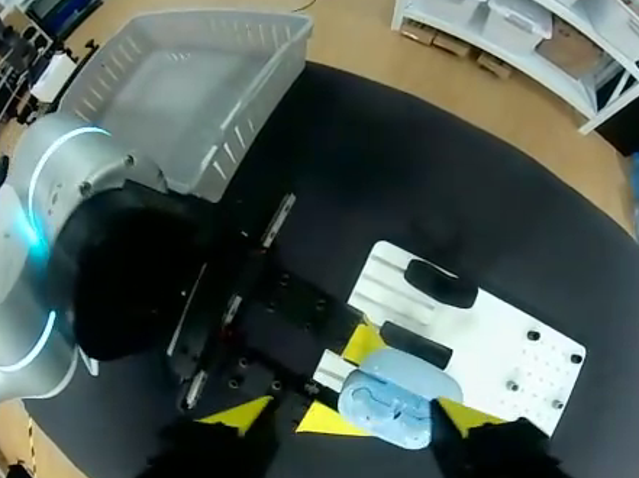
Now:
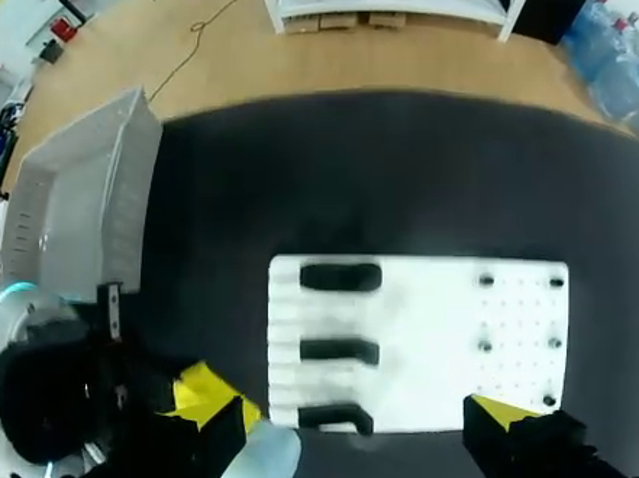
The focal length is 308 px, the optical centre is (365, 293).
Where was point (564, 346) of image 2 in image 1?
[561, 410]
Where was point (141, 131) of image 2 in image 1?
[293, 58]
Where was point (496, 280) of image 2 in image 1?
[539, 338]
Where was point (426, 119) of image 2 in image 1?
[535, 188]
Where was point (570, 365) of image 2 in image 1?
[559, 426]
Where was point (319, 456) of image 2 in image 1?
hidden
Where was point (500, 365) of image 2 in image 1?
[515, 405]
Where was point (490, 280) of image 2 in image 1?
[536, 336]
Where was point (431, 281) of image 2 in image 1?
[495, 318]
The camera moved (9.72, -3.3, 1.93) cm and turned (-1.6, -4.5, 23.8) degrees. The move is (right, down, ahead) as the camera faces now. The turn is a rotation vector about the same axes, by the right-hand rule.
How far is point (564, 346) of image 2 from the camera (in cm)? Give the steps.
In image 1: (561, 410)
Lens distortion: too large to triangulate
Depth by eye ≈ 26.5 cm
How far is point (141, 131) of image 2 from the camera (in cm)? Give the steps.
In image 1: (293, 58)
Lens distortion: too large to triangulate
Depth by eye ≈ 24.4 cm
